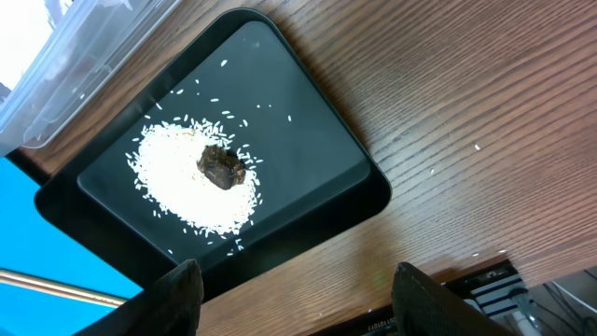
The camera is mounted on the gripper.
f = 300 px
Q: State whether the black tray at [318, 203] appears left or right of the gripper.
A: right
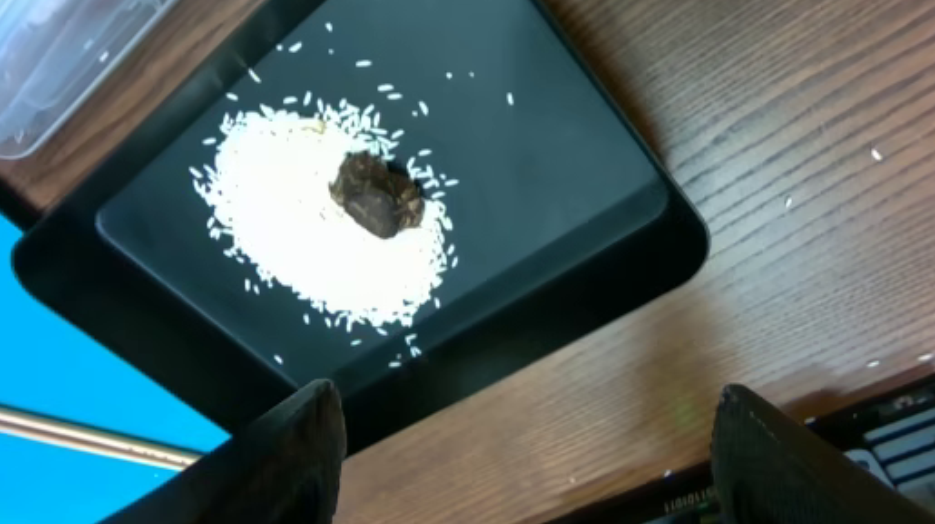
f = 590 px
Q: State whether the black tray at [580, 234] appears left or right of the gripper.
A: right
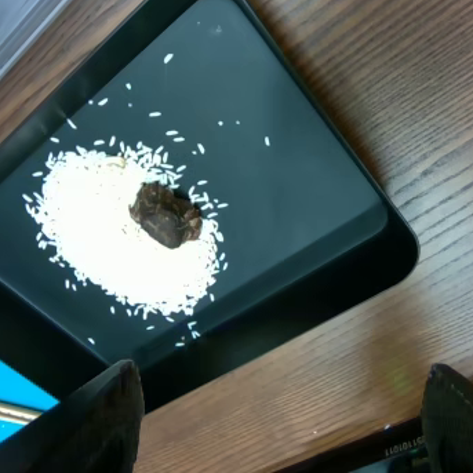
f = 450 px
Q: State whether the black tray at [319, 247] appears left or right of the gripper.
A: right
